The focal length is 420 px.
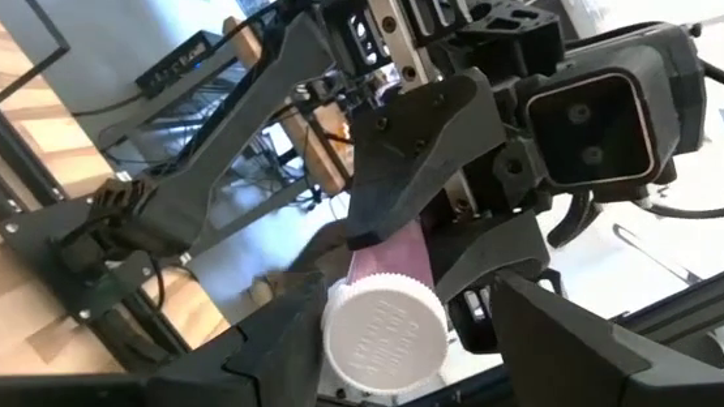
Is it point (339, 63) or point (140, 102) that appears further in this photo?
point (140, 102)

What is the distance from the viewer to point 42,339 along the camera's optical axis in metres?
0.402

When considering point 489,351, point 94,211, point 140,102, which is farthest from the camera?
point 140,102

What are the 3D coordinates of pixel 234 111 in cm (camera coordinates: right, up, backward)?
(-12.9, 9.3, -43.3)

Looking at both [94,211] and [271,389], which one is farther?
[94,211]

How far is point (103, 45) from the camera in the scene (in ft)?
7.212

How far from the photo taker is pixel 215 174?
17.38 inches

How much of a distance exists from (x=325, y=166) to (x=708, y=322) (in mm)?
1435

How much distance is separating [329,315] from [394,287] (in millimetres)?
15

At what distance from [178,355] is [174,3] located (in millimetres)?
3520

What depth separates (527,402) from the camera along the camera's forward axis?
0.275 feet

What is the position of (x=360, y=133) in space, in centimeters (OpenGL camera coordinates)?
(0.0, 2.9, -17.5)

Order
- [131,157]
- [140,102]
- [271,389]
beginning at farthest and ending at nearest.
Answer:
[140,102] → [131,157] → [271,389]

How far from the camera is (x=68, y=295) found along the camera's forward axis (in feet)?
1.397

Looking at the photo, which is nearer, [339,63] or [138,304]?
[339,63]

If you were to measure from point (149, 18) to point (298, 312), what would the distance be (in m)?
3.289

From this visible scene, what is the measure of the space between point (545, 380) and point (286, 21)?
17.21 inches

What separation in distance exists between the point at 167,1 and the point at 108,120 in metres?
1.737

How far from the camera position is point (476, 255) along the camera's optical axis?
0.148 meters

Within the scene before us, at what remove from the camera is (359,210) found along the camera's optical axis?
0.131m

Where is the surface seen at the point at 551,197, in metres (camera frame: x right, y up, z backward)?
(0.086, 0.003, -0.189)

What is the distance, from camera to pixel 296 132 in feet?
5.616

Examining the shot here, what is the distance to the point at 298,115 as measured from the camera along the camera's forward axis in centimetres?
171.0
